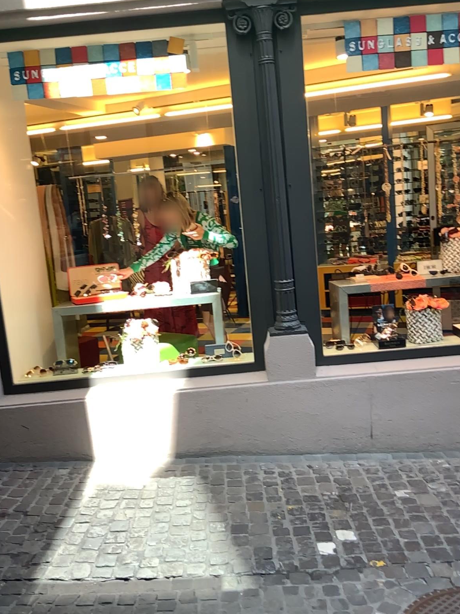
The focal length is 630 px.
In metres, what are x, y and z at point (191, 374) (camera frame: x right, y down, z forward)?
(-0.25, 0.44, 4.09)

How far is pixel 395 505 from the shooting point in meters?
3.34

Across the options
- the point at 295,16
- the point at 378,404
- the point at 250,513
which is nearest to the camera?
the point at 250,513

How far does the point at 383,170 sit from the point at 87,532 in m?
3.04

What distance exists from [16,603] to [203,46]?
10.2ft

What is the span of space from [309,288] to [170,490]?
4.87ft

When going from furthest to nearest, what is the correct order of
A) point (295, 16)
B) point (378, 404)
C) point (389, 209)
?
point (389, 209) > point (378, 404) > point (295, 16)

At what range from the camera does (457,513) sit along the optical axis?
3.23 metres

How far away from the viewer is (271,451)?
4.03 meters

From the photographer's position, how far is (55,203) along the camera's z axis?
191 inches

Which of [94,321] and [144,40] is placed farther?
[94,321]

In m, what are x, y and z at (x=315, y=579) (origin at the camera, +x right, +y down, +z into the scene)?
(0.37, 1.17, 2.74)

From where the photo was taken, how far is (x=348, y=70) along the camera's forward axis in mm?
3803

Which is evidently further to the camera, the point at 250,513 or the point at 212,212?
the point at 212,212

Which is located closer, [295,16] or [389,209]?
[295,16]

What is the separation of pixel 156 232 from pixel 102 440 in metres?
1.61

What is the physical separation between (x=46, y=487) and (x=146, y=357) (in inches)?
38.9

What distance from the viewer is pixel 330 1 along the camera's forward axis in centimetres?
366

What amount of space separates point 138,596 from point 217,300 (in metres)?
2.33

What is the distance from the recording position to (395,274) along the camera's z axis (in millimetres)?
4447

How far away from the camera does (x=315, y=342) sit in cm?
407

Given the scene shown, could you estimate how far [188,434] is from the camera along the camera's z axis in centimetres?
402

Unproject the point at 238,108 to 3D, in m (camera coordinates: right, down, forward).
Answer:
(0.05, -1.18, 3.71)
